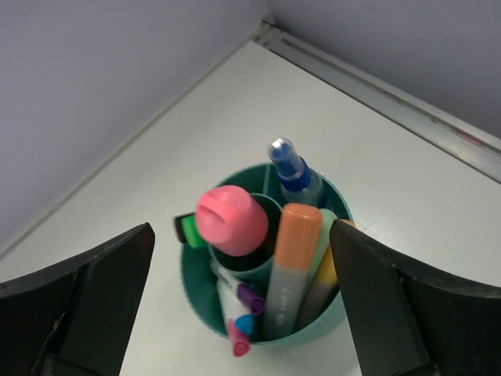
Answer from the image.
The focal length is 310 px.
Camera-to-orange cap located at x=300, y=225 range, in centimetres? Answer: 18.9
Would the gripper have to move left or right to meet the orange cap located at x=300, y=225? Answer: right
